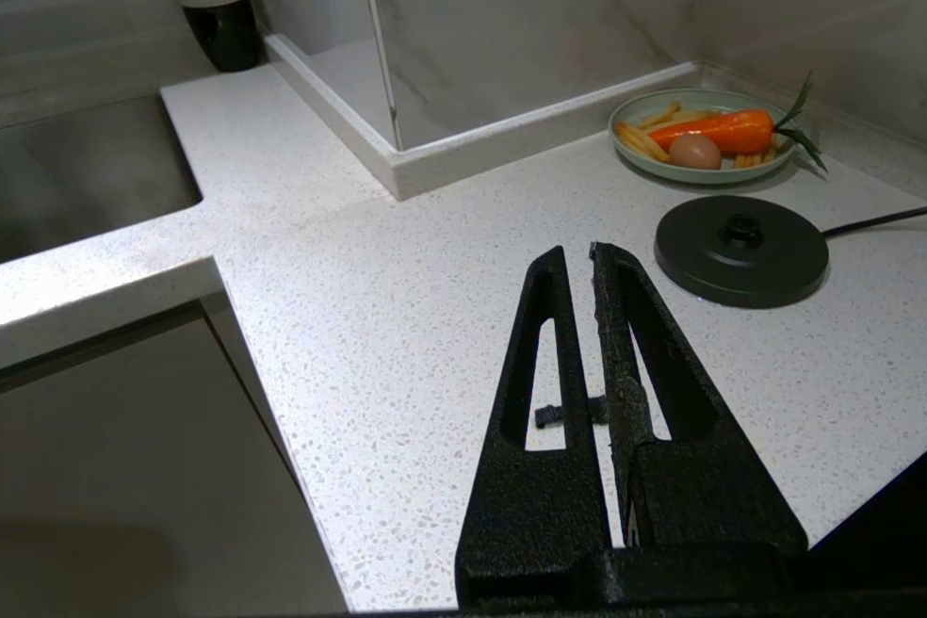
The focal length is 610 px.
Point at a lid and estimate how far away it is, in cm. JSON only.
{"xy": [741, 249], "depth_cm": 49.6}
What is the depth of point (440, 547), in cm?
33.0
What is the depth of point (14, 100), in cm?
84.1
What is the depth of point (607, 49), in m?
0.674
